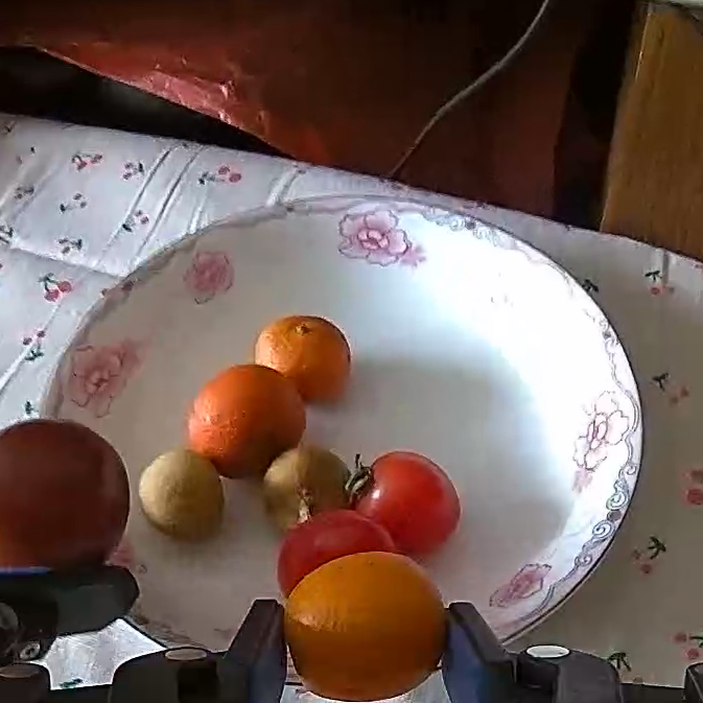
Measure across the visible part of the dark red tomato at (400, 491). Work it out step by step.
Real size ≈ 2.9 cm
Opposite edges: (371, 464), (449, 537)
Apparent size = √((449 − 371)² + (537 − 464)²) = 107 px
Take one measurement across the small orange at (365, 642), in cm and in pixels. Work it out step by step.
Real size ≈ 2.8 cm
Opposite edges: (365, 553), (365, 700)
Apparent size = 700 − 553 = 147 px
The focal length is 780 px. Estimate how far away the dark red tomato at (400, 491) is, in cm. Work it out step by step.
Distance = focal length × real size / apparent size = 780 × 2.9 / 107 = 21.1 cm
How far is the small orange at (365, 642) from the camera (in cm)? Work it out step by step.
Distance = focal length × real size / apparent size = 780 × 2.8 / 147 = 14.9 cm
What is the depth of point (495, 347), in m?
0.266
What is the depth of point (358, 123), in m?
0.350
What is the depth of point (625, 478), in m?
0.206
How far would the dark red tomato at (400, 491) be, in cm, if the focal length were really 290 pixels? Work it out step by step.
Distance = focal length × real size / apparent size = 290 × 2.9 / 107 = 7.9 cm
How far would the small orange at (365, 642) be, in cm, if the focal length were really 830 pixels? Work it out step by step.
Distance = focal length × real size / apparent size = 830 × 2.8 / 147 = 15.8 cm
